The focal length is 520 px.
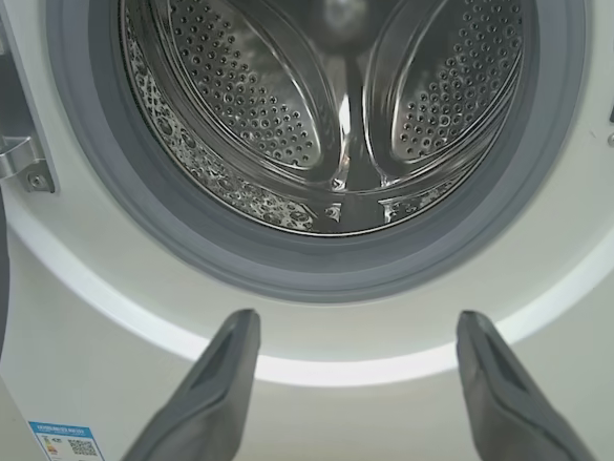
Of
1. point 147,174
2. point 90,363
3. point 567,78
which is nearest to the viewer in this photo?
point 567,78

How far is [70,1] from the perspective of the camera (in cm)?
30.5

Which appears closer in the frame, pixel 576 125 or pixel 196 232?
pixel 576 125

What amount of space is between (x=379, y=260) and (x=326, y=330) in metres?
0.080

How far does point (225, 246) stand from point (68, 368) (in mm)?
190

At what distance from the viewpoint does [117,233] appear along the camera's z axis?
0.396 meters

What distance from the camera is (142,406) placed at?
18.72 inches

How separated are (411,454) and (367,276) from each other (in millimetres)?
196

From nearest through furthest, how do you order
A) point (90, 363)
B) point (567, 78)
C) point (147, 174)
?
1. point (567, 78)
2. point (147, 174)
3. point (90, 363)

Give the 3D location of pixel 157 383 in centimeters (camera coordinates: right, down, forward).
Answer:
(-12.8, 13.3, 45.4)

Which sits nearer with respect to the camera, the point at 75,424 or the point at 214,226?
the point at 214,226

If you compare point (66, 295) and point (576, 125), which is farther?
point (66, 295)

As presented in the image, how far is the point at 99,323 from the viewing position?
424mm

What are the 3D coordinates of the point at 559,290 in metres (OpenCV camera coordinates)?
(0.184, 0.044, 0.359)

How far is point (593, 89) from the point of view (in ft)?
0.954

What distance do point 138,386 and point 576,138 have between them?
0.400 metres

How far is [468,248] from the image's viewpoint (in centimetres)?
35.9

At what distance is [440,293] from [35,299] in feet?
1.036

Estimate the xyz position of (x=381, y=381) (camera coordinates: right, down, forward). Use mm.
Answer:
(62, 126, 421)

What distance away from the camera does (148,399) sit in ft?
1.533

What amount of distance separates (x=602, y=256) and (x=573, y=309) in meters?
0.044

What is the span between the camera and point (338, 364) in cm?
43.5

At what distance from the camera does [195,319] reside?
43.5 cm
